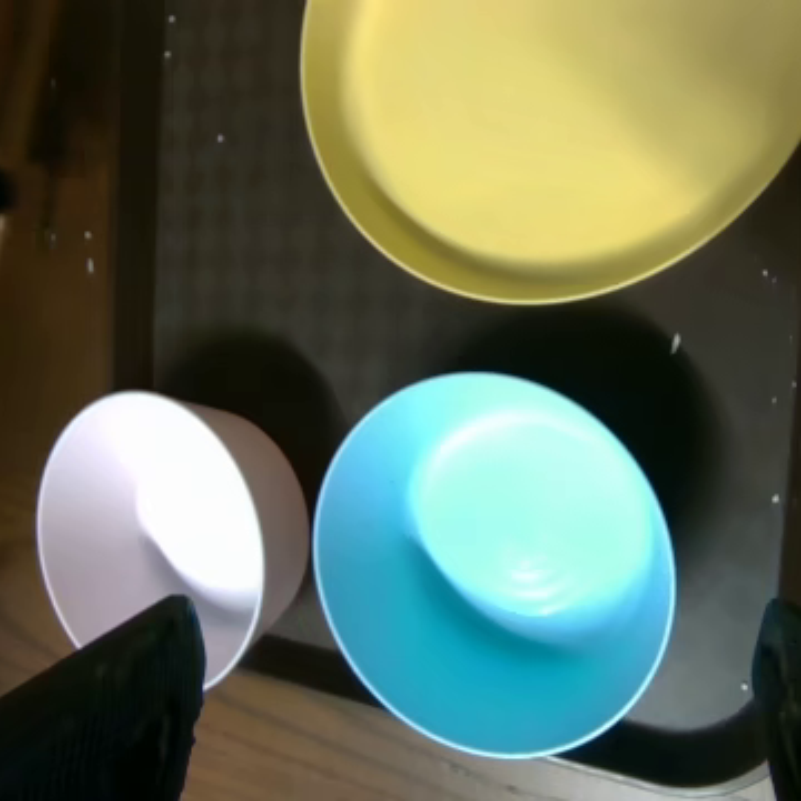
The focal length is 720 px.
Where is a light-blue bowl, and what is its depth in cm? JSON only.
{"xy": [492, 555], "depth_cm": 26.9}
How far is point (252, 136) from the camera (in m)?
0.306
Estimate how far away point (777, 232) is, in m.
0.230
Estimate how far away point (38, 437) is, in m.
0.365
